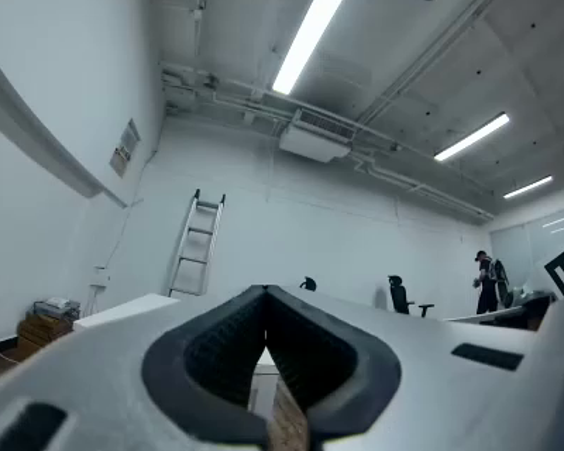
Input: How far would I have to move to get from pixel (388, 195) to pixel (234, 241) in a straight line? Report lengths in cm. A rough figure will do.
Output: 313 centimetres or so.
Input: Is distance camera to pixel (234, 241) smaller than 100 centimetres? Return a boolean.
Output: False
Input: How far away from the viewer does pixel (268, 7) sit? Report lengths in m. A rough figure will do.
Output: About 1.40 metres from the camera.
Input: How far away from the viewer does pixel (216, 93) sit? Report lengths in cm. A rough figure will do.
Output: Approximately 238 centimetres.
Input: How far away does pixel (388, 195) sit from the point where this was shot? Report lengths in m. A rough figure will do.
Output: The depth is 4.05 metres.
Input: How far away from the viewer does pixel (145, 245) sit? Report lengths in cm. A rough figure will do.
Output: 234 centimetres from the camera.
